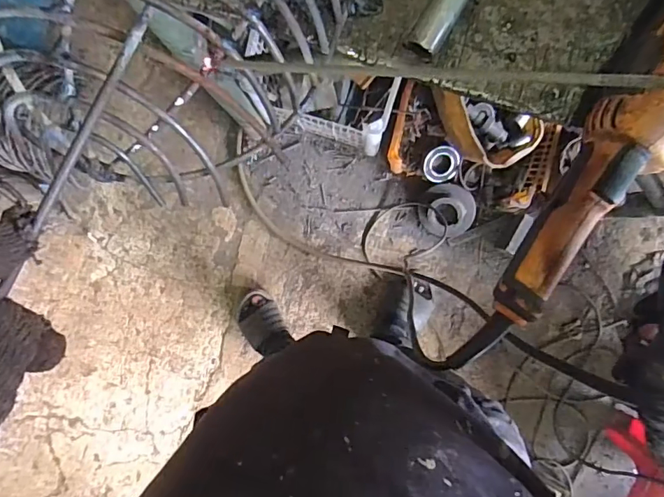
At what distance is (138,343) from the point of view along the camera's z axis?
4.216ft

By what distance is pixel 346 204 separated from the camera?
1.24 m

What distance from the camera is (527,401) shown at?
1.22 meters

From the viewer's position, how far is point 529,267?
0.990 ft

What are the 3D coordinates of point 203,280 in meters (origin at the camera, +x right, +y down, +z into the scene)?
(-0.323, 0.085, 1.262)

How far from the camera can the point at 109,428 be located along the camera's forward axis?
50.56 inches

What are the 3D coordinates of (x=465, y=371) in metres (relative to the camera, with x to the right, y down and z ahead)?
(0.354, 0.323, 1.232)

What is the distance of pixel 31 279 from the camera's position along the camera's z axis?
1307 mm

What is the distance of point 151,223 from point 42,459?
26.98 inches

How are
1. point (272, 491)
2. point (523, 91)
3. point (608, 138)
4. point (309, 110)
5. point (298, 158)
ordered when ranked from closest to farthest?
point (272, 491), point (608, 138), point (523, 91), point (309, 110), point (298, 158)

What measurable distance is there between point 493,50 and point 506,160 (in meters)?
0.73

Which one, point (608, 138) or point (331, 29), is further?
point (331, 29)

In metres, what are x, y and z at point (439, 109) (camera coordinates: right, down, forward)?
(0.235, -0.298, 1.042)

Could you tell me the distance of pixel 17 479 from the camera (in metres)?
1.30

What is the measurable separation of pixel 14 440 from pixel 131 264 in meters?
0.56

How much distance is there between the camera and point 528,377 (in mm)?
1208

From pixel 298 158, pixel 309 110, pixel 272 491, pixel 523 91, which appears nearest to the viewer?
pixel 272 491

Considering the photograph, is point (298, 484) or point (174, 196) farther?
point (174, 196)

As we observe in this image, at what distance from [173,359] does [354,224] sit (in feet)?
1.92

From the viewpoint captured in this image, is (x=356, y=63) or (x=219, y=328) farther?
(x=219, y=328)

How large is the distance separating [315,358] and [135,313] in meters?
1.04

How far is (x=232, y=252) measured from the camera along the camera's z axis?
1.26 metres

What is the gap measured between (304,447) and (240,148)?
1058mm
